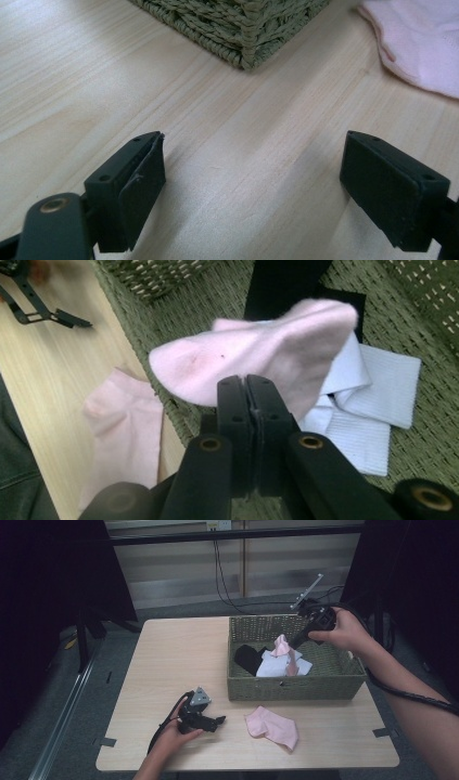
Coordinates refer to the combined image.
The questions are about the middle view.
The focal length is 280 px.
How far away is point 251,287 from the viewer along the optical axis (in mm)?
305

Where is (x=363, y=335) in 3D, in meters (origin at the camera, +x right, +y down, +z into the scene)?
(0.138, -0.057, 0.292)

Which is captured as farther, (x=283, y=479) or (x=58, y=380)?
(x=58, y=380)

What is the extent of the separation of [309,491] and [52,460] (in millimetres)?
345

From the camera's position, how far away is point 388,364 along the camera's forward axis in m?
0.28

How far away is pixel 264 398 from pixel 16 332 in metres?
0.39

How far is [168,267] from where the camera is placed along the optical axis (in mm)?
275

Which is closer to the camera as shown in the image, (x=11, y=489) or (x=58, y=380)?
(x=58, y=380)

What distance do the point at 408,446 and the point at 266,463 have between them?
251mm

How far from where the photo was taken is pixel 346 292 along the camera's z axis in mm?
286

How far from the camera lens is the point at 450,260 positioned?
23.4 cm

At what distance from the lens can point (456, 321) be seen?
0.26 m

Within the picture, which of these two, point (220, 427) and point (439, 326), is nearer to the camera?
point (220, 427)

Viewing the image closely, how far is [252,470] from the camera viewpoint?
0.286 ft

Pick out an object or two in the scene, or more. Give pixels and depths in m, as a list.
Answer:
- pink sock (267, 354): 0.131 m
- black sock (291, 272): 0.290 m

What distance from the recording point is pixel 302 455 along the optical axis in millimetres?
68

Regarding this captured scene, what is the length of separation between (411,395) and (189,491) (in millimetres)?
277

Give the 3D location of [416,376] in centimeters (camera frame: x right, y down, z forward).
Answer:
(17.6, -1.3, 27.0)
